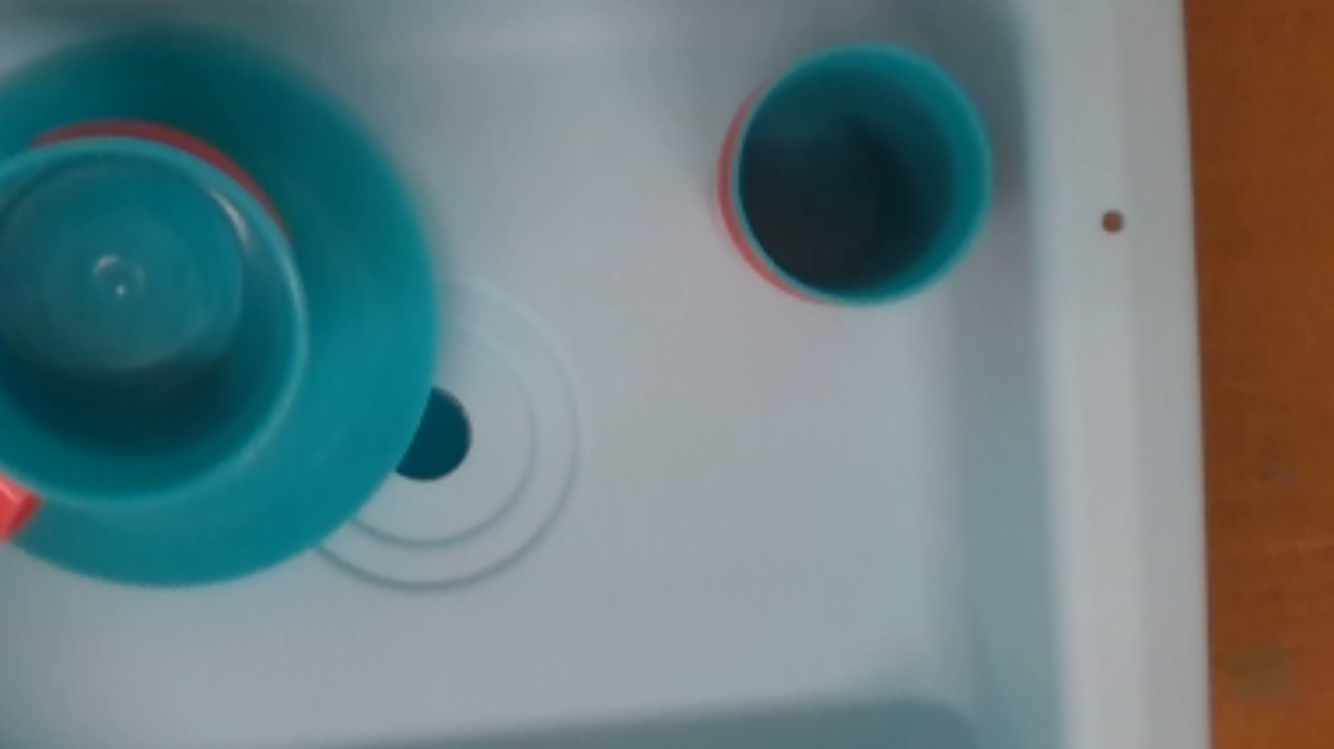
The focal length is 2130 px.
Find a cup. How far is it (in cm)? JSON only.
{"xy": [106, 313], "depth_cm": 36.8}
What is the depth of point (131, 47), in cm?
38.3
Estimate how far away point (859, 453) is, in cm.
40.9
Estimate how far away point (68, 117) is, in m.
0.382
